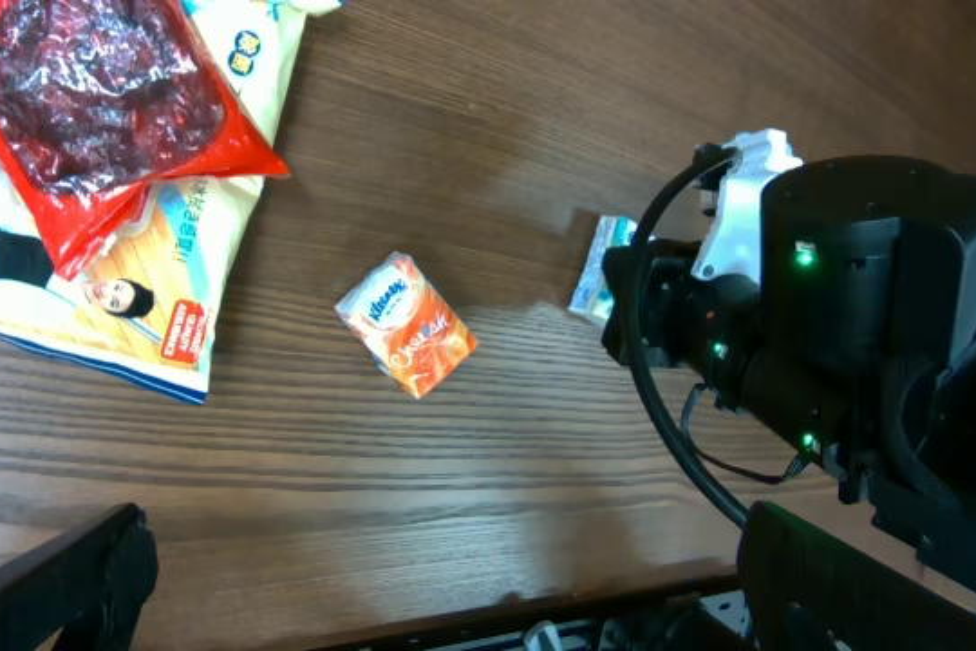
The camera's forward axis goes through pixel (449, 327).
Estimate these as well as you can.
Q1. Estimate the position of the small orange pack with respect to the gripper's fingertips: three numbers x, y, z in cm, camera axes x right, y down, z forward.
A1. -2.5, -4.2, 23.4

